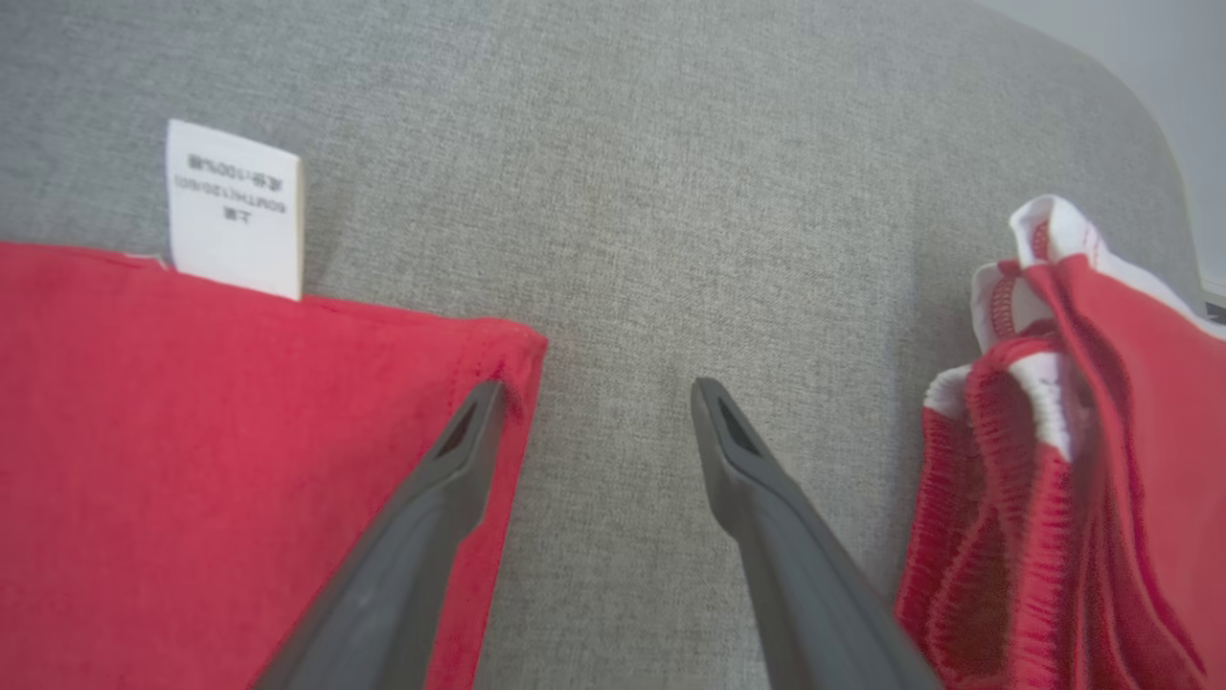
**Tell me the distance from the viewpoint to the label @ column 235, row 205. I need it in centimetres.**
9.4 centimetres.

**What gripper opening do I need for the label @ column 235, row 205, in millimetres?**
28 millimetres.

